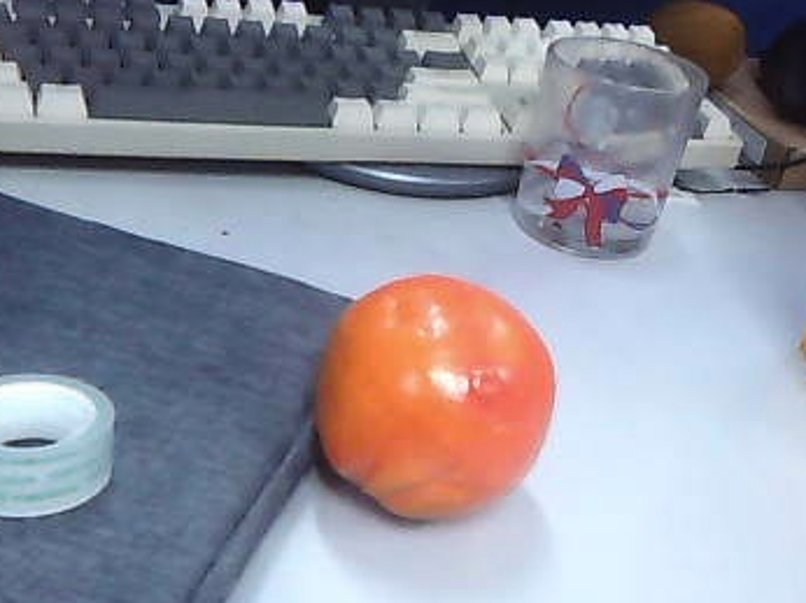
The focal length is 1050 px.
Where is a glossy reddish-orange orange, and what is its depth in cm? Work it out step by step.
Pixel: (439, 380)
Edge pixels: (395, 513), (472, 284)
Apparent size = √((472 − 395)² + (513 − 284)²) = 242 px
Real size ≈ 7.5 cm
Distance from the camera = focal length × real size / apparent size = 1050 × 7.5 / 242 = 32.5 cm
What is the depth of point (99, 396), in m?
0.311
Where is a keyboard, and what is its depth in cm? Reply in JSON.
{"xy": [66, 68], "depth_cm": 52.6}
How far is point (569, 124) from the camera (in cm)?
50.9
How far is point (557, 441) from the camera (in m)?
0.397
